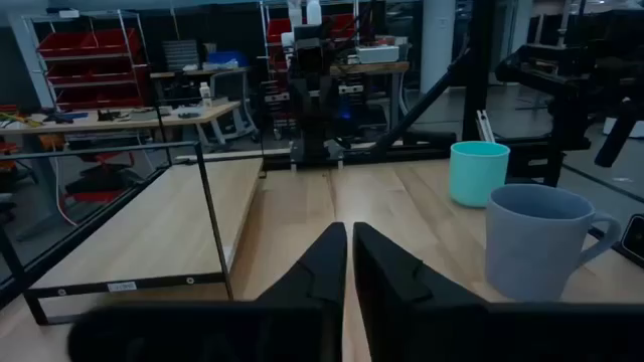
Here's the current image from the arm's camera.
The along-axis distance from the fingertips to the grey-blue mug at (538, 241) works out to 6 inches.
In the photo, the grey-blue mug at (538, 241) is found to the right of the gripper.
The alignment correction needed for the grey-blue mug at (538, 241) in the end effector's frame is 7 inches to the right and 4 inches down.
